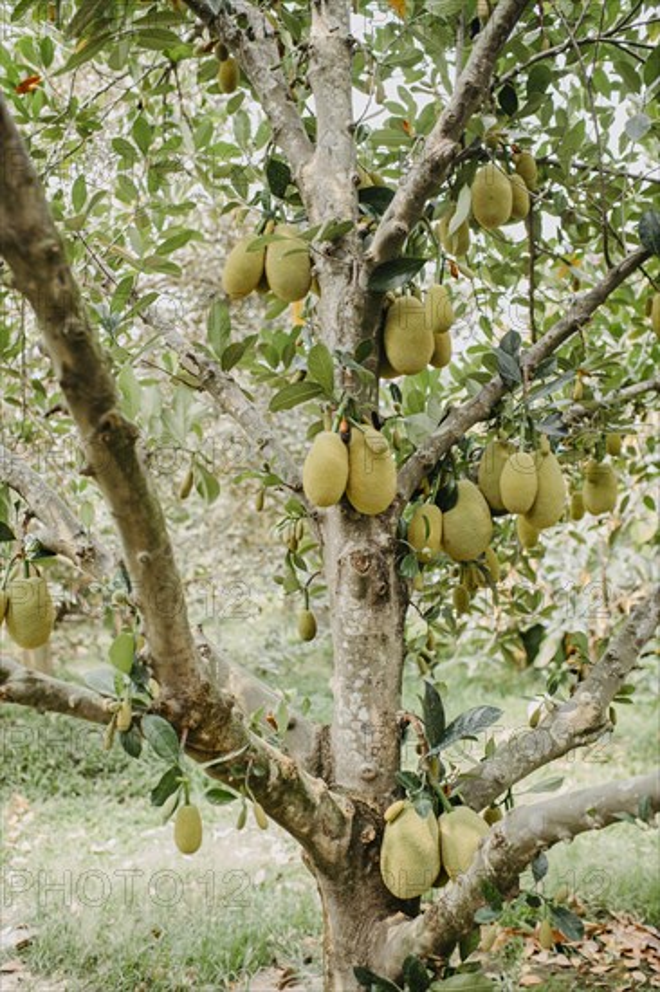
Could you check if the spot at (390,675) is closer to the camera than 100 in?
no

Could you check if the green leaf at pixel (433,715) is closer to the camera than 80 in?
no

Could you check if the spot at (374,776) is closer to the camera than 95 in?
no

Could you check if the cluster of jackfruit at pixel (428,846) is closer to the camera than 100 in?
no

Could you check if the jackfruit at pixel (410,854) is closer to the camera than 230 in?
yes

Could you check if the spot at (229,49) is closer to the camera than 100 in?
no

